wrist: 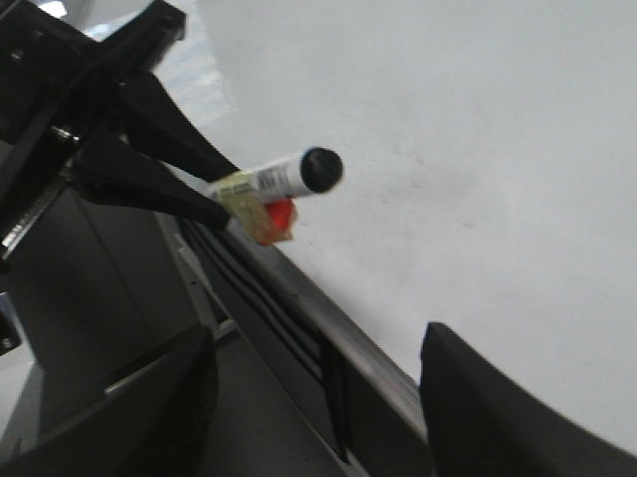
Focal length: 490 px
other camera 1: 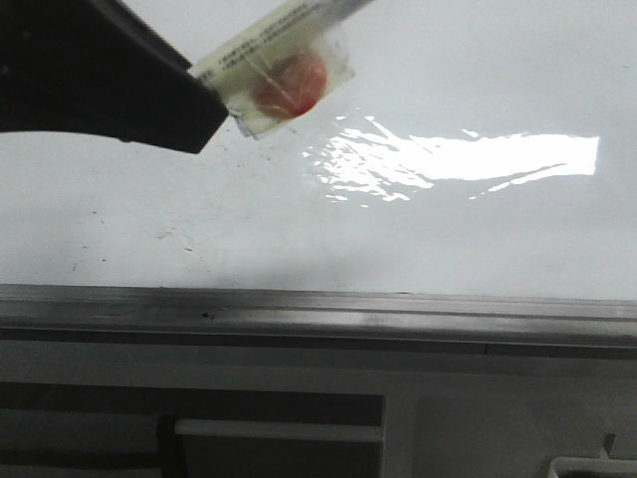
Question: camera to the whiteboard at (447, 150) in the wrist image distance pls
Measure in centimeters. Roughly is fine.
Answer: 28

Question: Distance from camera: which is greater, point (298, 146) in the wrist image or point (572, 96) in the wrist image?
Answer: point (298, 146) in the wrist image

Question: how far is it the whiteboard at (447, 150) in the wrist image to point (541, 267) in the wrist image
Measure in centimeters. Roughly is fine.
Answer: 8

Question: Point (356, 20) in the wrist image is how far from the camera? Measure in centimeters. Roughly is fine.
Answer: 34

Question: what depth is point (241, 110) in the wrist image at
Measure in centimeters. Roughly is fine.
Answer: 41

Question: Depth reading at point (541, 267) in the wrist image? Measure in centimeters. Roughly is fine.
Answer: 23

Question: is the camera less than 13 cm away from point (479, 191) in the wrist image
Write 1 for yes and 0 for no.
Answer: 0

